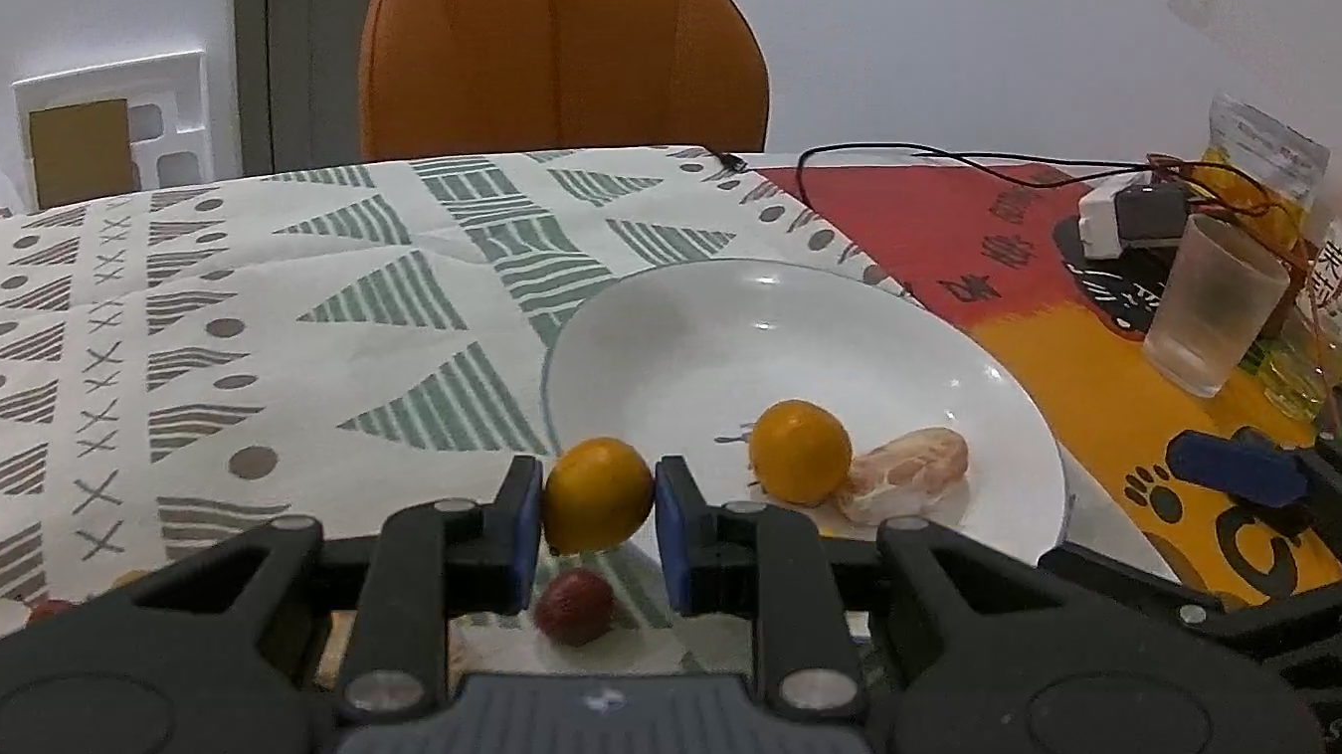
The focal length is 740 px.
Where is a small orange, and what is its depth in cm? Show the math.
Position in the image: (800, 449)
Edge pixels: (763, 487), (834, 416)
Apparent size = sqrt((834 - 763)^2 + (487 - 416)^2) = 100 px
Actual size: about 3.7 cm
Depth = focal length * actual size / apparent size = 740 * 3.7 / 100 = 27.4 cm
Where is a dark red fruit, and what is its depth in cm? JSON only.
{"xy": [573, 610], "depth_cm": 20.5}
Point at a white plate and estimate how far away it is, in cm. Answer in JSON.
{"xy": [672, 358], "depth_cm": 31.9}
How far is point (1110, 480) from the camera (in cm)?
30.4
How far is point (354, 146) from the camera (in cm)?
165.7
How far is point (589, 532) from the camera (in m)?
0.138
